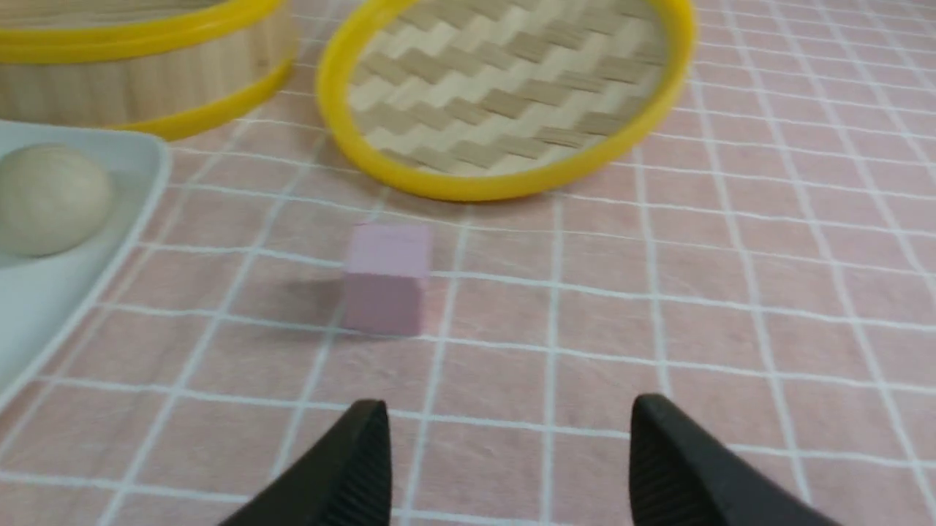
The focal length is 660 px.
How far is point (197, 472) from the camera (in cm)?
23.1
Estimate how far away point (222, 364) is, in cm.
26.7
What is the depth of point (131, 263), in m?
0.306
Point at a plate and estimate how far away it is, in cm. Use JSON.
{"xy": [53, 286], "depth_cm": 28.5}
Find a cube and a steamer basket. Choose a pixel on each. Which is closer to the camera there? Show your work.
Cube: at (391, 247), depth ≈ 27.4 cm
Steamer basket: at (488, 96), depth ≈ 41.6 cm
Compare the depths: 27.4 < 41.6
Closer: cube
